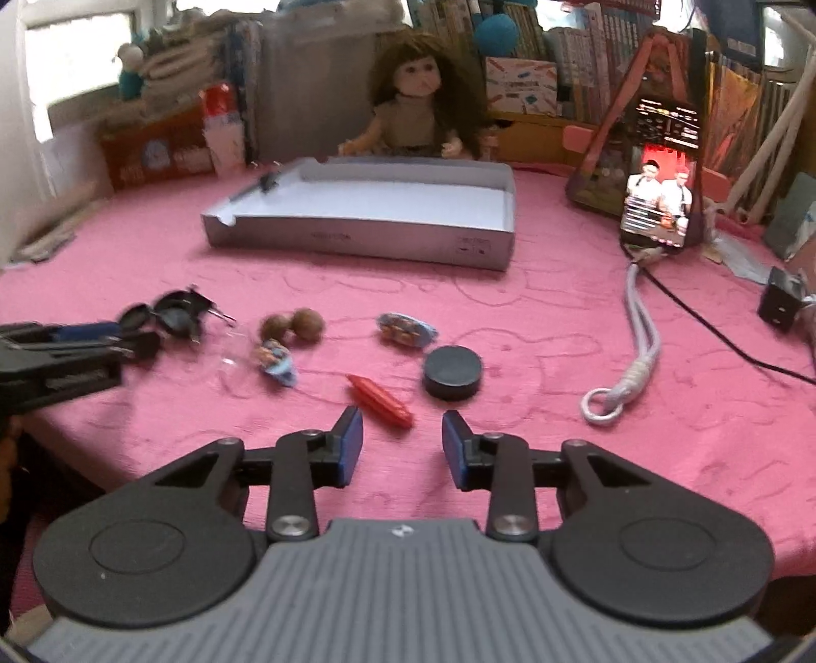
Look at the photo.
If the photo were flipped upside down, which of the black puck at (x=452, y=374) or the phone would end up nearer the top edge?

The black puck

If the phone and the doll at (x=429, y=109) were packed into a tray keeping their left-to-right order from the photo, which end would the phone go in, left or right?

Right

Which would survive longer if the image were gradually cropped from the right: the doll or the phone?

The doll

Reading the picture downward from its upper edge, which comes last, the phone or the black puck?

The black puck

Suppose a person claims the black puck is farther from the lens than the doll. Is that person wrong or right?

Wrong

